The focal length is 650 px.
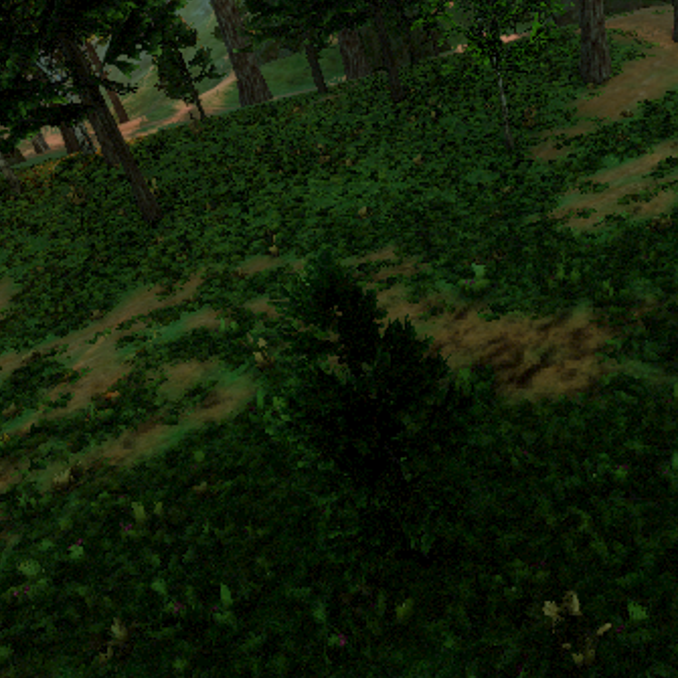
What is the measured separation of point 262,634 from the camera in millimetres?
6794

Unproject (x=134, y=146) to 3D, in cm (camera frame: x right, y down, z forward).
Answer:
(-853, -827, 3105)

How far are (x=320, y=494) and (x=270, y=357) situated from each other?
25.4 ft

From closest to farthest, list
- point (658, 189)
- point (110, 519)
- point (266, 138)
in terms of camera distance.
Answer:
point (110, 519) < point (658, 189) < point (266, 138)

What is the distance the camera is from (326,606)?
6.50m

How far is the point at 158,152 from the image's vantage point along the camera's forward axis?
96.0 ft

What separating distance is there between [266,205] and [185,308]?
248 inches

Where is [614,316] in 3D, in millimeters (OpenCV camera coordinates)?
(4690, -376, 10388)

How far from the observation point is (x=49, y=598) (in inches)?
341

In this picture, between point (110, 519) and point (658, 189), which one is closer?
point (110, 519)

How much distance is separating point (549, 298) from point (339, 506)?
594cm

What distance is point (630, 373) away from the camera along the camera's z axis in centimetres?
884

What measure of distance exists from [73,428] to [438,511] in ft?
30.4

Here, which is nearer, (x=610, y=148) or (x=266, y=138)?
(x=610, y=148)

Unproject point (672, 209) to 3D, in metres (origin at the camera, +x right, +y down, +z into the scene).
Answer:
(7.42, -2.88, 13.45)

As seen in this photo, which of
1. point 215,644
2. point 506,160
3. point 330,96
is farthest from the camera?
point 330,96

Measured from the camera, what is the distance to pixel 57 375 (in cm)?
1585

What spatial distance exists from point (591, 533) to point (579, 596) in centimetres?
83

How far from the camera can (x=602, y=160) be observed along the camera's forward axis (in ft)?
62.4

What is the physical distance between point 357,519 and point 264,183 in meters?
18.4

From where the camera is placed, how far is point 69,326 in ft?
64.0

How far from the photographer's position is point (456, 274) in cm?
1441

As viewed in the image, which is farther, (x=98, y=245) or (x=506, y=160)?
(x=98, y=245)
